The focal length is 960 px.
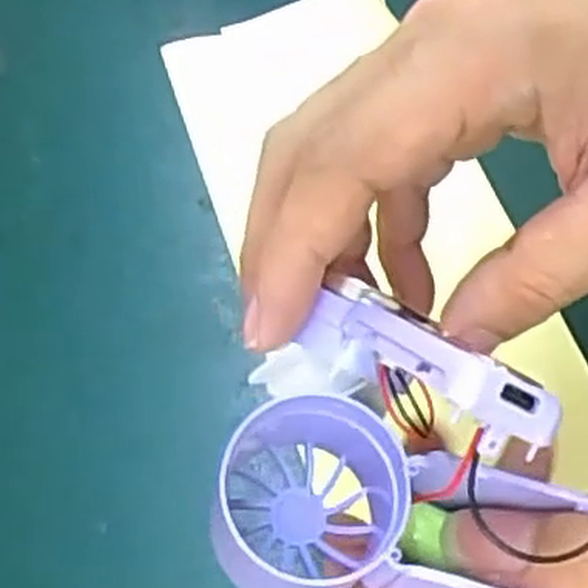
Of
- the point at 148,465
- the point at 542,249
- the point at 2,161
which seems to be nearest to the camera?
the point at 542,249

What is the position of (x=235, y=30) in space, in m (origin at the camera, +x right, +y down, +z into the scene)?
(-0.027, -0.120, 0.427)

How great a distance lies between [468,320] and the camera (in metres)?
0.225

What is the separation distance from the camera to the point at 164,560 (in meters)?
0.328

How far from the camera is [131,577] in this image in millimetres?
326

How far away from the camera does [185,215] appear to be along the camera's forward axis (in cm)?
38.5

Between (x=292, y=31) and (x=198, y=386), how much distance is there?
0.567ft

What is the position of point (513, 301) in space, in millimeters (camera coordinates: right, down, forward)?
(51, 2, 220)

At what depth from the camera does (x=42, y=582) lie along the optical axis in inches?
12.87

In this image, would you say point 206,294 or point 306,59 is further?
point 306,59

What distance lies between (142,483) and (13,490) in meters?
0.043

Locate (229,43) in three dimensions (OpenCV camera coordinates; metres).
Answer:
(-0.029, -0.113, 0.428)

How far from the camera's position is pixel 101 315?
0.369 m

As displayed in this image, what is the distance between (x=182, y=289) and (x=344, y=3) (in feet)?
0.512

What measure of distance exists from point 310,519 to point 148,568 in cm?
12.1

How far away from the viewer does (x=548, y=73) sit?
20.1 centimetres

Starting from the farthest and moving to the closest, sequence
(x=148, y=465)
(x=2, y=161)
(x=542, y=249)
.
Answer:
(x=2, y=161)
(x=148, y=465)
(x=542, y=249)

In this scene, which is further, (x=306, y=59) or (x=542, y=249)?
(x=306, y=59)

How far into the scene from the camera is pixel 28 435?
0.348 meters

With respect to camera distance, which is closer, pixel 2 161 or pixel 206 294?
pixel 206 294

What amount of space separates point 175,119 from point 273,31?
6.4 cm

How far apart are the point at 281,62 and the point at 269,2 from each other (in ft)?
0.106

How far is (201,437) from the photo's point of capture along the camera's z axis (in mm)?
343
